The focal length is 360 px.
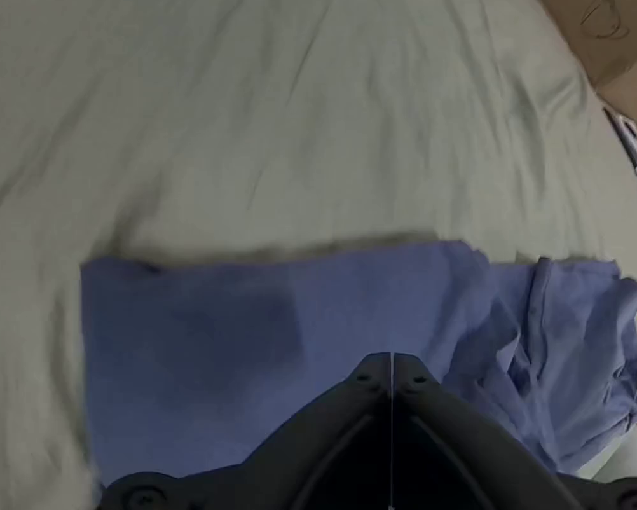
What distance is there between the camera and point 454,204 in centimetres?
24.7

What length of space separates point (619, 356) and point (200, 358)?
12.45 inches

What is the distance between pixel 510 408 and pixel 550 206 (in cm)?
21.7

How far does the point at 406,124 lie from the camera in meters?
0.251

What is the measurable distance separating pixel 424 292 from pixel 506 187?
0.150 m

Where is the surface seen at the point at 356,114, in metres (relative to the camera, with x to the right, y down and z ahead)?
(0.024, -0.096, 0.234)

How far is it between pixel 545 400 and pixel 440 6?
0.428 metres

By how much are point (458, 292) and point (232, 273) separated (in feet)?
0.428

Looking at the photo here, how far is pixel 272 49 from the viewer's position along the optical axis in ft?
0.725

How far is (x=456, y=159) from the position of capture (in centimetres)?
26.3

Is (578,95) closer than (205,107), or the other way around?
(205,107)

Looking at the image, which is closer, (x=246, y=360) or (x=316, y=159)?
(x=246, y=360)

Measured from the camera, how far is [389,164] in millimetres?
232

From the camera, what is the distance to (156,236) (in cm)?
16.3

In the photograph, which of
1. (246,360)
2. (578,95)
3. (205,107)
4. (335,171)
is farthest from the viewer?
(578,95)

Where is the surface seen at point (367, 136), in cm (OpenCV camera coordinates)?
(3.1, -7.9, 23.2)

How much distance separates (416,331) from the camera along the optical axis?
0.193 meters

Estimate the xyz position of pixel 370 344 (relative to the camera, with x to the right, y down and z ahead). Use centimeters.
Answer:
(2.5, 4.6, 18.0)

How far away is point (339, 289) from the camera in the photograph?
183 mm

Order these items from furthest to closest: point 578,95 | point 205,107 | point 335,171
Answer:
point 578,95 > point 335,171 > point 205,107

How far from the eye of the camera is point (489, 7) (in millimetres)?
414

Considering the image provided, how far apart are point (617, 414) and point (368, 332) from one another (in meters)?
0.263

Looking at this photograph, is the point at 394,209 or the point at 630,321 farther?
the point at 630,321
